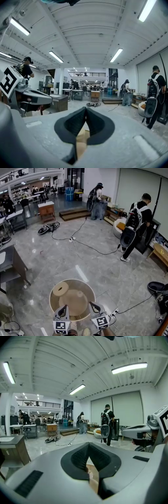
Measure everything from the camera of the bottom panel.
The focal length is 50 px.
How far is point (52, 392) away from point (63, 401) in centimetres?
363.0

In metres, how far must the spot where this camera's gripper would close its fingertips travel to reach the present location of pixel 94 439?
2.66

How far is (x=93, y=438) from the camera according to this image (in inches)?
101.42

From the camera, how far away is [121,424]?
251.1cm

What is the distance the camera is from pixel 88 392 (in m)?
3.40

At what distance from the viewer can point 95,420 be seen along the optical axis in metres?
3.96

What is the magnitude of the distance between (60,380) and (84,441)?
10.630 ft

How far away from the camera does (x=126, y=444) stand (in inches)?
59.65

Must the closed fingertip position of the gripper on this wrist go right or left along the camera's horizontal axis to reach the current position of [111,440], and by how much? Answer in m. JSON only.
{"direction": "right", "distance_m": 1.365}

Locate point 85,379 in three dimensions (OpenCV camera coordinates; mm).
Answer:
(40, -1971, 2010)

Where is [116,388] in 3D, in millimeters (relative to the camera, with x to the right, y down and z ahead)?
(2035, -2015, 2398)

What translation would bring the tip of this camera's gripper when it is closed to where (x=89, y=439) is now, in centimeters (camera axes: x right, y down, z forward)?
(24.0, 99.6, 237.3)

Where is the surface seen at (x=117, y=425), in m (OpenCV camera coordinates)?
(1.564, 0.252, 2.054)

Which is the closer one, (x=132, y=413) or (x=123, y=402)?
(x=132, y=413)

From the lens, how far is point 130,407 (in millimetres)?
2107

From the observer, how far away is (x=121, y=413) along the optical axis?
8.427 ft

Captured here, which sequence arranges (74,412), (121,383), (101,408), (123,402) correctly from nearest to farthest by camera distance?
1. (121,383)
2. (123,402)
3. (101,408)
4. (74,412)

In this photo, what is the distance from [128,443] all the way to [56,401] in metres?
8.45

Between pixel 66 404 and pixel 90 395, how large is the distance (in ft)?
13.52

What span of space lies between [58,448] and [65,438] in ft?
3.16

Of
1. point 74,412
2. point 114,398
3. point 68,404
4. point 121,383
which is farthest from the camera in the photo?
point 68,404

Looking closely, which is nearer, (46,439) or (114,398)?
(46,439)

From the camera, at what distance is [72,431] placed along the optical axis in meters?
3.87

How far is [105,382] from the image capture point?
213.7 cm

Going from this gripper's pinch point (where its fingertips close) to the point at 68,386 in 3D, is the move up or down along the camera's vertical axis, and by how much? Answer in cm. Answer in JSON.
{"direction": "up", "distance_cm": 197.4}

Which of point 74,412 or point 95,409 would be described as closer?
point 95,409

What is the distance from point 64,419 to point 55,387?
370.8cm
